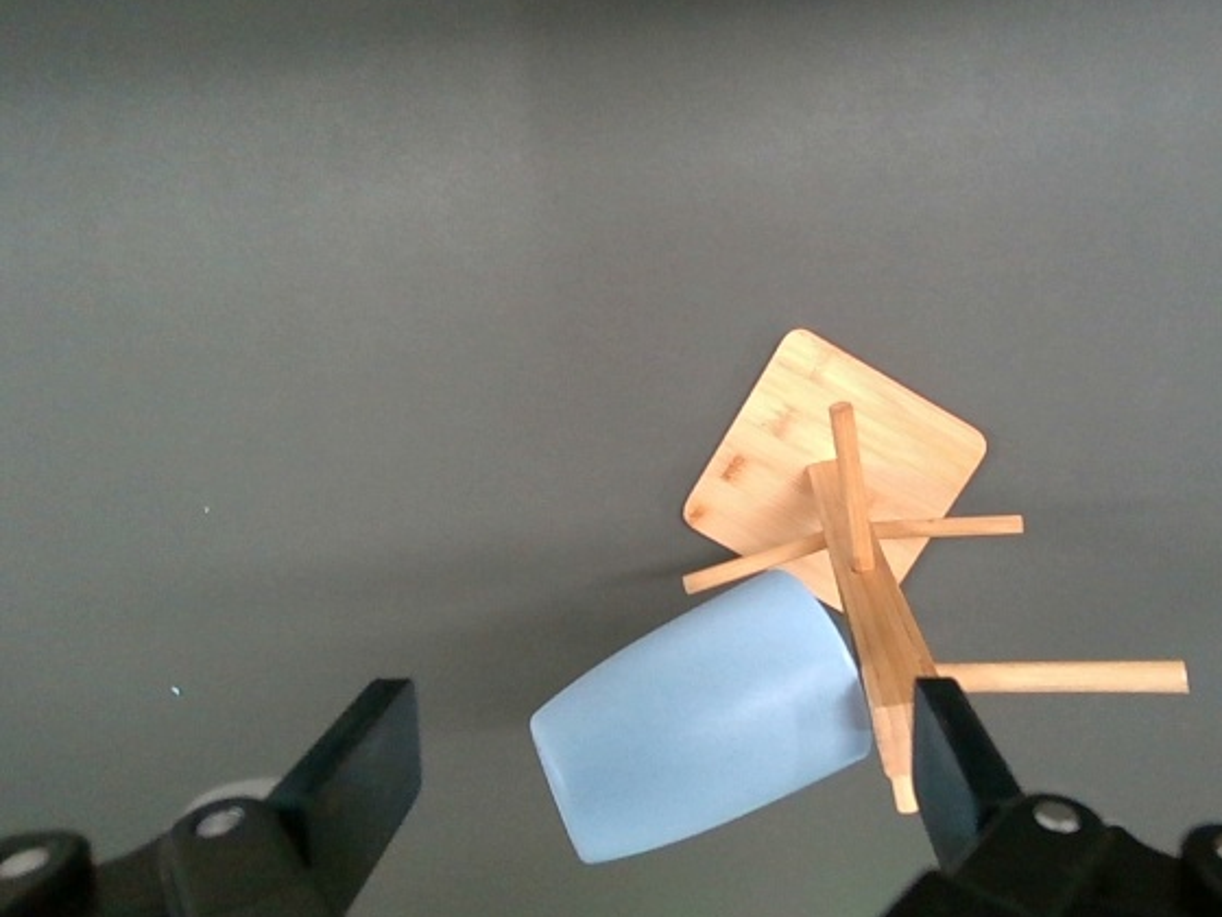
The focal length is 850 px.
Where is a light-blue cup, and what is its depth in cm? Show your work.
Location: (734, 706)
Edge pixels: (554, 795), (847, 648)
Span in pixels = sqrt((847 - 554)**2 + (795 - 648)**2) = 328 px
Actual span ~ 10.8 cm
Depth = focal length * actual span / span in pixels = 850 * 10.8 / 328 = 28.0 cm
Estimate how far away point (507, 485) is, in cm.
61.3
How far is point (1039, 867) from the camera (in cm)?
9.6
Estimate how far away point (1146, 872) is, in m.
0.101
